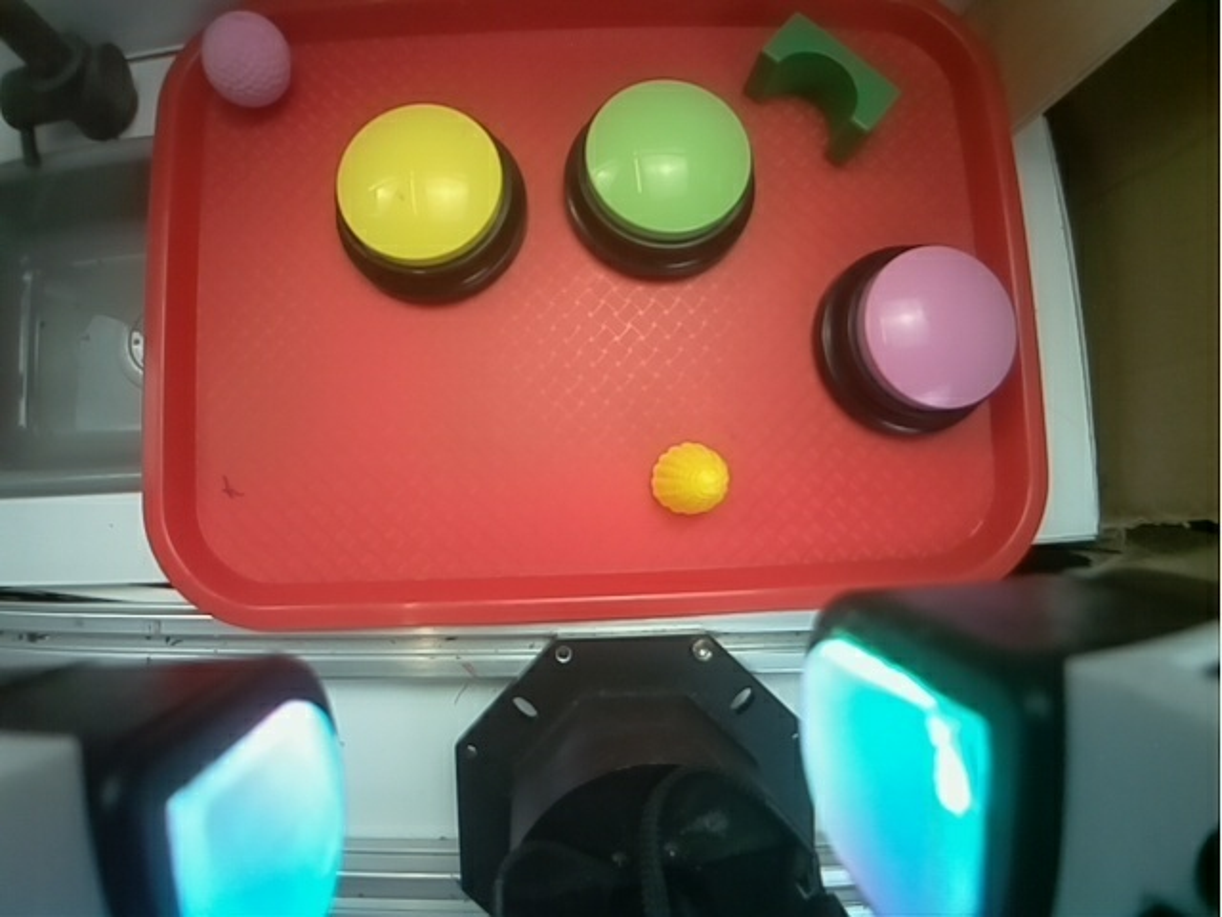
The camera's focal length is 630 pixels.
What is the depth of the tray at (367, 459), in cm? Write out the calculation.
Actual size ≈ 41.5 cm
Opposite edges: (148, 318), (1030, 302)
Size in the image = √((1030 − 148)² + (318 − 302)²) = 882 px
Distance = focal length × actual size ÷ size in the image = 630 × 41.5 ÷ 882 = 29.6 cm
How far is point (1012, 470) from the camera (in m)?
0.29
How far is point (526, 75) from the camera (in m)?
0.30
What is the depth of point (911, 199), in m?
0.30
